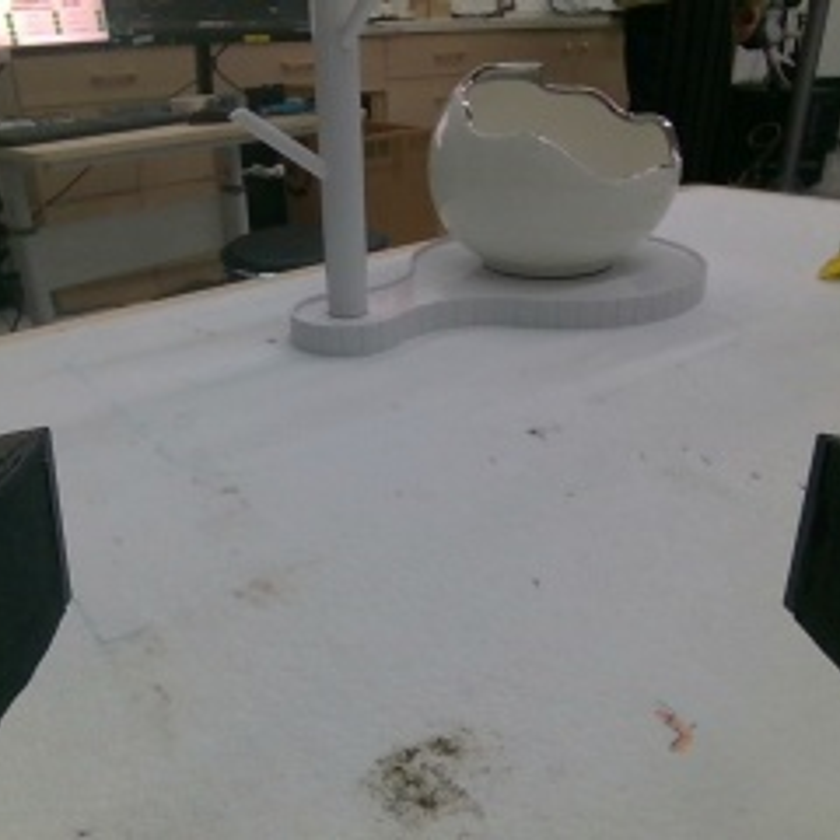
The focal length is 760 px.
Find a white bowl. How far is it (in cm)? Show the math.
Pixel: (554, 169)
Endpoints: (435, 132), (653, 226)
Size in the image = √((653 - 435)² + (226 - 132)²) = 237 px
Physical size ≈ 12.6 cm
Distance = focal length × physical size / size in the image = 760 × 12.6 / 237 = 40.4 cm
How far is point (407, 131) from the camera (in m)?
2.281
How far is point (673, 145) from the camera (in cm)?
41.4
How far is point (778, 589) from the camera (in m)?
0.202
